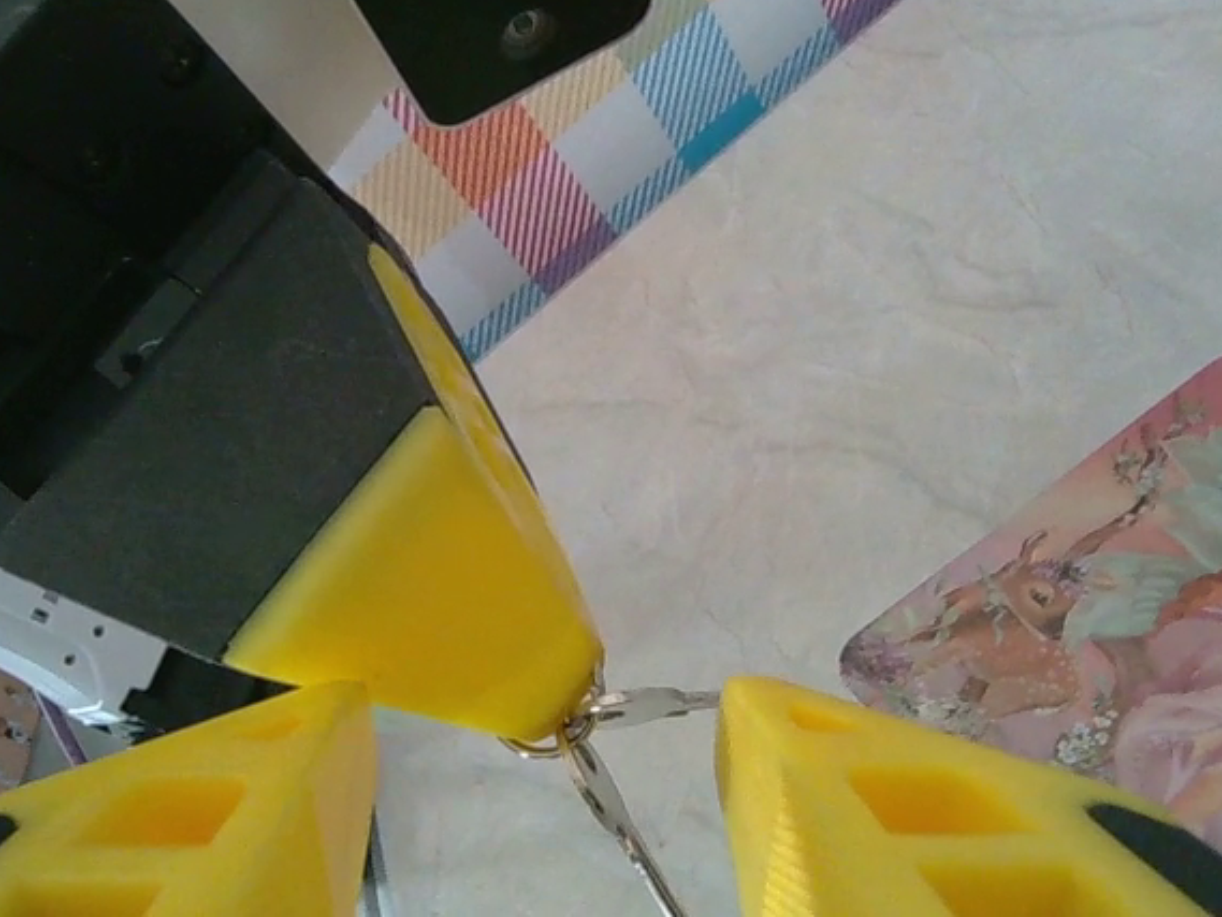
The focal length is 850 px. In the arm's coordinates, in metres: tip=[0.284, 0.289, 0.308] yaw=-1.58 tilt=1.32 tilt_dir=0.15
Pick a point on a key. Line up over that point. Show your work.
Key: at (574, 750)
Going straight down, the gripper lands at: (585, 753)
Offset right in the image ≈ -0.005 m
Offset up in the image ≈ 0.003 m
Image right, in the arm's axes = (cos(yaw), sin(yaw)) = (cos(-1.58), sin(-1.58)) = (-0.009, -1.000)
Image up, in the arm's axes = (-sin(yaw), cos(yaw)) = (1.000, -0.009)
Move = offset right × image right + offset up × image up = -0.005 × (-0.009, -1.000) + 0.003 × (1.000, -0.009) = (0.003, 0.005) m
New position = tip + move = (0.284, 0.289) + (0.003, 0.005) = (0.287, 0.294) m
Length of the move = √(0.003² + 0.005²) = 0.006 m
Already lined up (within 0.02 m)? 0.006 < 0.02, so yes
